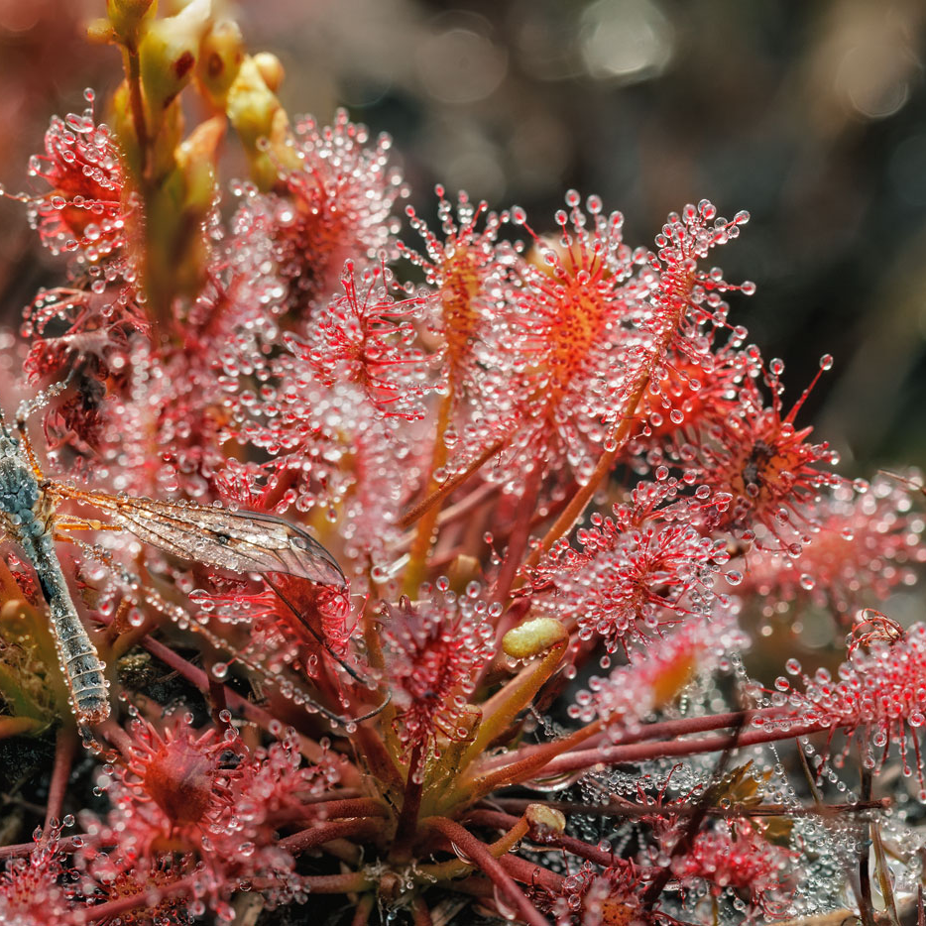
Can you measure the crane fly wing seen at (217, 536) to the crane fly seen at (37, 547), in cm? 0.8 centimetres
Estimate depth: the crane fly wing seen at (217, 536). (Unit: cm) 6.2 centimetres
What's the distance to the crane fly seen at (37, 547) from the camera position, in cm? 6.5 centimetres
